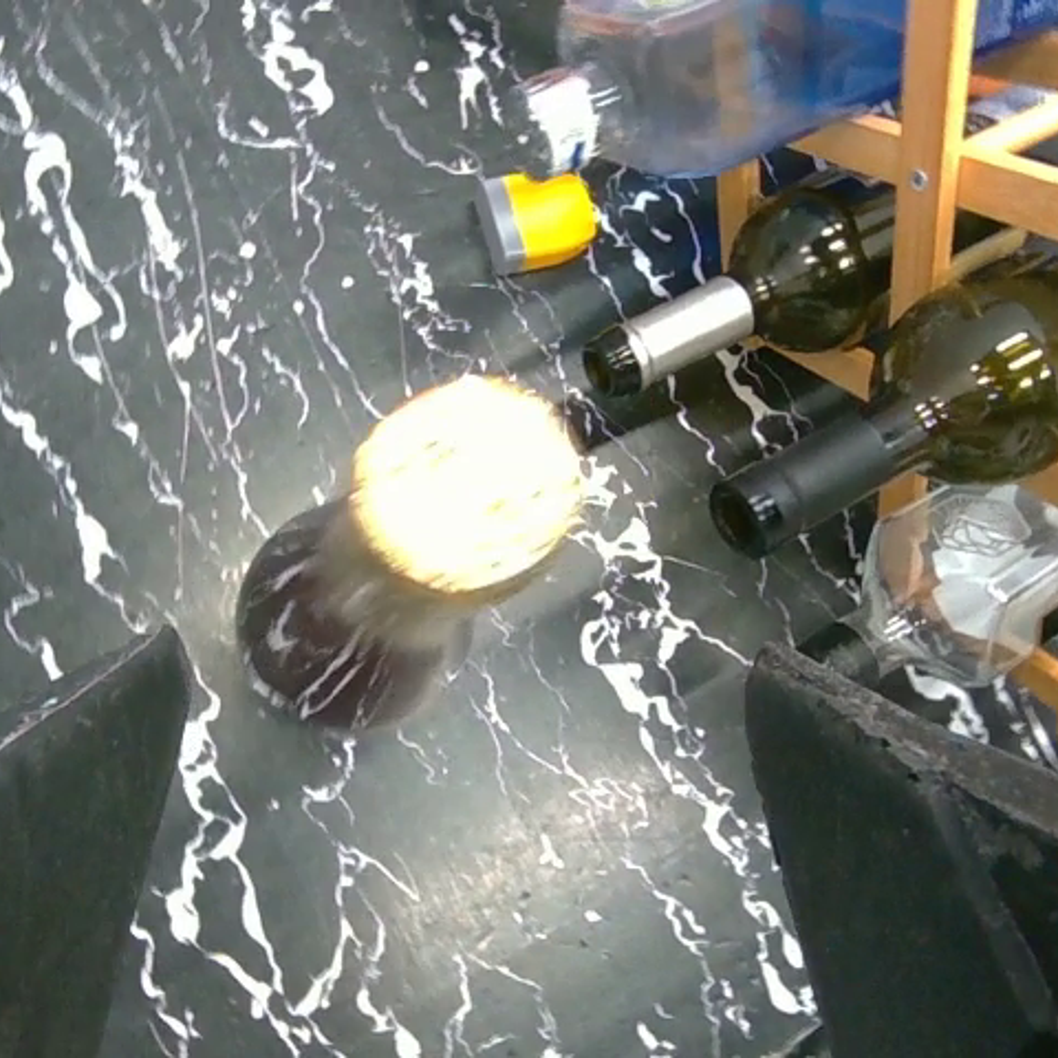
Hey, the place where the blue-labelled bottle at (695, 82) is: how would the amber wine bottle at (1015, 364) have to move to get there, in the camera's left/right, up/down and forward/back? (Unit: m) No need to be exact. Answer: 0.11 metres to the left, 0.09 metres up, 0.00 metres forward.
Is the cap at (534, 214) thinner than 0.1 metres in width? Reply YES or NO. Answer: YES.
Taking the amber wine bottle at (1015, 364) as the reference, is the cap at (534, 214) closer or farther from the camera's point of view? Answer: Farther.
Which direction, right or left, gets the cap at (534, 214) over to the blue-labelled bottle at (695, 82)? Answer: Right.
